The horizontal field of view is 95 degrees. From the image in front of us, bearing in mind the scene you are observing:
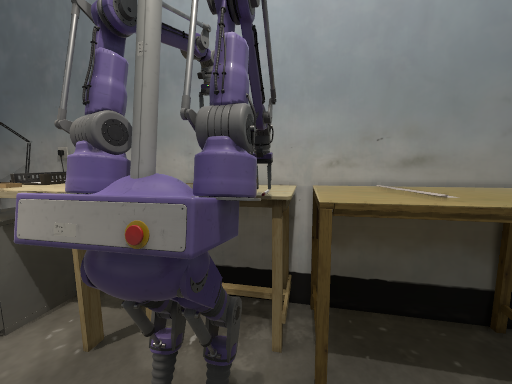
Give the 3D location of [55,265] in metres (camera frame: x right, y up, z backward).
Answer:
(-1.249, -0.458, -1.464)

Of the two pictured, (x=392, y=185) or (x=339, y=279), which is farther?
(x=339, y=279)

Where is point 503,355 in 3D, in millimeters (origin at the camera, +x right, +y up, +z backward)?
(1135, -750, -1078)

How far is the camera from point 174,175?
5.124 feet

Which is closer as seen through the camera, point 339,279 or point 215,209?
point 215,209

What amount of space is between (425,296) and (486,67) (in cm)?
120.8

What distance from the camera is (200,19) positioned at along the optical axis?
139.6cm

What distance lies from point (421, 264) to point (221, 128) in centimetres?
137.9

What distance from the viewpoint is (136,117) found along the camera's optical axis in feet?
1.687

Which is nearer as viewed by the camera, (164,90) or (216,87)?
(216,87)

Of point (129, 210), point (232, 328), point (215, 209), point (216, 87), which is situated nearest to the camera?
point (129, 210)

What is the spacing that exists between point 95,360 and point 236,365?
64.5 cm

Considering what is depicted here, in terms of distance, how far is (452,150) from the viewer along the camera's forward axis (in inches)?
47.28

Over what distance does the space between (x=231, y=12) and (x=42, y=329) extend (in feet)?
5.769

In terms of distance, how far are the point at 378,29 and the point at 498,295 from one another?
1498 millimetres

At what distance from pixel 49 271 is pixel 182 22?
1.714 metres

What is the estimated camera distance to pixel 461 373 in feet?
3.243

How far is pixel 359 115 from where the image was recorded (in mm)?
1274

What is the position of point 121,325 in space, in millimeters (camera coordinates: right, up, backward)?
(-743, -738, -1299)

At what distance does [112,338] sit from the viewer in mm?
1203

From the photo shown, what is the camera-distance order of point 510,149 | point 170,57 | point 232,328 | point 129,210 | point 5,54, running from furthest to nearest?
point 5,54
point 170,57
point 510,149
point 232,328
point 129,210

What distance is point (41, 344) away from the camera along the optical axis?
116.7 cm

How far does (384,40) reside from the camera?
3.955 ft
